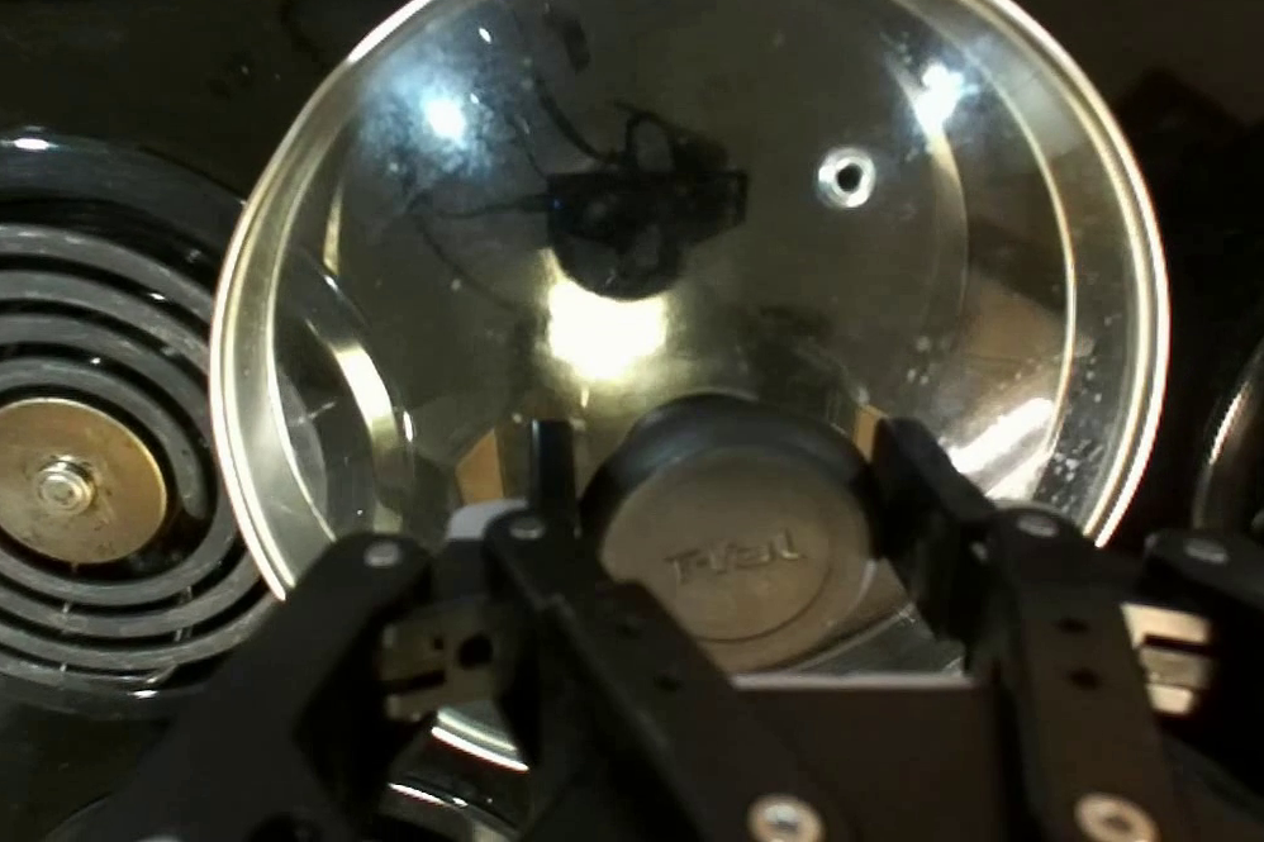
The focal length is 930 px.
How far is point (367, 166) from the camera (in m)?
0.205
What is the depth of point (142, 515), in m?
0.264
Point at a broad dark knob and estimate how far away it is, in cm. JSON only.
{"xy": [739, 564], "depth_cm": 15.7}
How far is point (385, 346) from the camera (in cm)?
22.7
